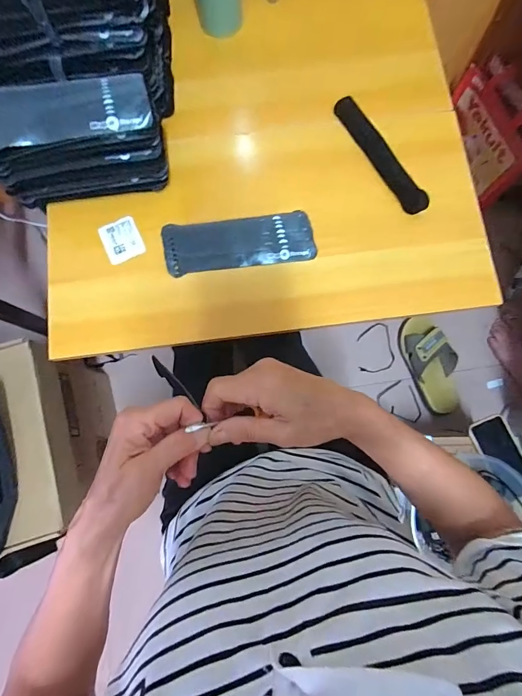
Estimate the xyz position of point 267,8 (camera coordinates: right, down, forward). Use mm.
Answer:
(10, -529, 545)

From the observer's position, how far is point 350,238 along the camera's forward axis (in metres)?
0.501

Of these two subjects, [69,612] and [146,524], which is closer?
[69,612]

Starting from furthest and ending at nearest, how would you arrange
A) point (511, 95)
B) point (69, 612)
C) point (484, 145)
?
point (484, 145)
point (511, 95)
point (69, 612)

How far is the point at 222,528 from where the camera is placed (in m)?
0.333

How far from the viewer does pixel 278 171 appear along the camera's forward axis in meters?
0.516

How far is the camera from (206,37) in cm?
54.0

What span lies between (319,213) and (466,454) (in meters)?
0.591

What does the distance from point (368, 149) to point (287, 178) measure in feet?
0.388

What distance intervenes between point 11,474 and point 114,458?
1.486 feet

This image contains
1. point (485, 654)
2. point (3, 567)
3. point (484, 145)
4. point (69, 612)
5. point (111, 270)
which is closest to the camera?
point (485, 654)

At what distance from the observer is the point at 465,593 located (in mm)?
220

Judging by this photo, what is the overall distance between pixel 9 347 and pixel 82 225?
276 mm

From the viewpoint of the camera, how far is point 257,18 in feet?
1.780

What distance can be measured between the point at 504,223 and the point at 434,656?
102.2 centimetres

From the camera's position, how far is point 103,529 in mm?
235

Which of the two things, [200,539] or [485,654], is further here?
[200,539]

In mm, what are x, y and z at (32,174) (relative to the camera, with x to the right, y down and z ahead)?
(-278, -211, 424)

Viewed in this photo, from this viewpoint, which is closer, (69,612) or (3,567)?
(69,612)

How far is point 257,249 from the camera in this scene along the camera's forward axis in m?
0.474

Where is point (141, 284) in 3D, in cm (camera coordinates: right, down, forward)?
(-16.1, -8.6, 47.1)

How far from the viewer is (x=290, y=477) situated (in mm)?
426

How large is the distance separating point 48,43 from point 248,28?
1.009 feet
